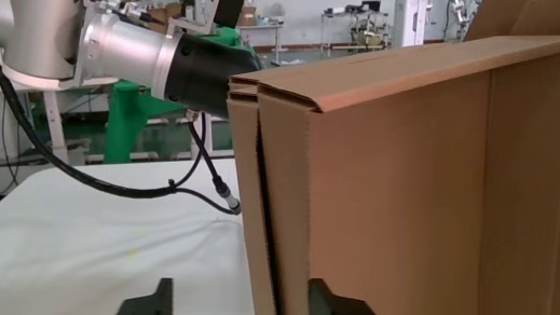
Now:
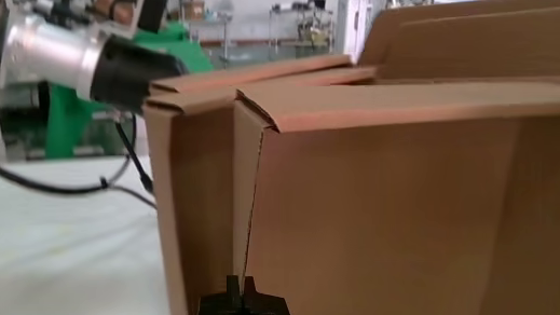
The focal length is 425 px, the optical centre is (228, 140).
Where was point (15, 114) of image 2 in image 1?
[74, 120]
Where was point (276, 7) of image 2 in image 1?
[329, 10]
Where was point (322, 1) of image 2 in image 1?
[376, 3]
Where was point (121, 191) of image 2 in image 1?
[189, 194]
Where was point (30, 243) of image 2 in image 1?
[101, 244]
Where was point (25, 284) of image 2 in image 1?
[98, 285]
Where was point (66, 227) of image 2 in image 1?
[135, 228]
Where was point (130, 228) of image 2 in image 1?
[199, 231]
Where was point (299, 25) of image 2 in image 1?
[352, 28]
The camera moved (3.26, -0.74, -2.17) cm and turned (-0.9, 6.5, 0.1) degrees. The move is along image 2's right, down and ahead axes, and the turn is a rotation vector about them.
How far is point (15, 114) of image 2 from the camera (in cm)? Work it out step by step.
Match in image 1: (74, 120)
Lens distortion: small
Corrected for the turn = (74, 120) rotated by (0.9, -6.5, -0.1) degrees = (17, 112)
Shift in x = 17 - 15 = 2 px, too small to triangulate
Estimated depth ≈ 345.6 cm
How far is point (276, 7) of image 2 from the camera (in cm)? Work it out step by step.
Match in image 1: (329, 10)
Lens distortion: small
Corrected for the turn = (329, 10) rotated by (0.9, -6.5, -0.1) degrees = (279, 5)
Shift in x = 279 - 276 = 3 px, too small to triangulate
Estimated depth ≈ 517.8 cm
